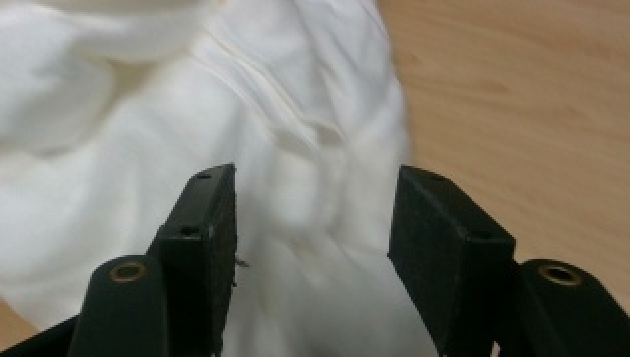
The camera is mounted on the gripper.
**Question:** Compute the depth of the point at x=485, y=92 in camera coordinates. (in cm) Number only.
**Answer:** 23.9

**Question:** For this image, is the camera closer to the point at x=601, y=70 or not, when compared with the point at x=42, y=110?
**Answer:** No.

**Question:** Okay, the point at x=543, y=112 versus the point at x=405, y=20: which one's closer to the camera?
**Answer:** point at x=543, y=112

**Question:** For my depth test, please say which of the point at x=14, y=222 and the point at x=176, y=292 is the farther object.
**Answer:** point at x=14, y=222

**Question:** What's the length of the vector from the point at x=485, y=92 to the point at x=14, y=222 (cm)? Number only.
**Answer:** 22.4

